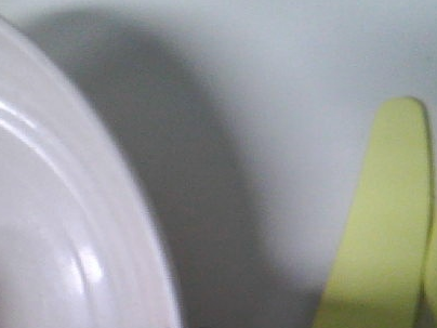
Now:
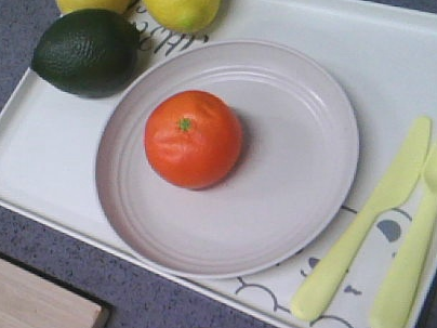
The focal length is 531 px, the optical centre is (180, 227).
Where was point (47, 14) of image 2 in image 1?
out of view
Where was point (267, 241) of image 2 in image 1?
out of view
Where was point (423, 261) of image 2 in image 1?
out of view
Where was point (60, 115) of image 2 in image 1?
out of view
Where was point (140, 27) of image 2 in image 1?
out of view
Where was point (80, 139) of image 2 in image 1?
out of view
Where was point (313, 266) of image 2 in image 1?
out of view
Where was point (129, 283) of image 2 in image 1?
out of view
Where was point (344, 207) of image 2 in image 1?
out of view
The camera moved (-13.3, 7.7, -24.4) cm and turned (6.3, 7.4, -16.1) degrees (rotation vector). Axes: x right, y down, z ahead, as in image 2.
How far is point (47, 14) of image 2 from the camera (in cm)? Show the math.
In image 1: out of view, so can't triangulate
Estimated depth: about 52.8 cm
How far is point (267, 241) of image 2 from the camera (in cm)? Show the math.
In image 1: out of view, so can't triangulate
Estimated depth: about 38.6 cm
